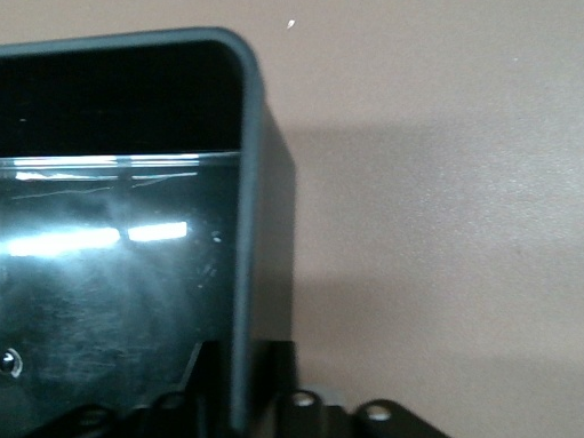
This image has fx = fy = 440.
camera-nearest of the spot at (x=205, y=18) and the spot at (x=233, y=63): spot at (x=233, y=63)
distance camera to the spot at (x=487, y=236) (meters): 0.187
the spot at (x=574, y=249) distance from viewpoint (meters): 0.181
the spot at (x=214, y=251) or the spot at (x=209, y=86) nearer camera: spot at (x=209, y=86)
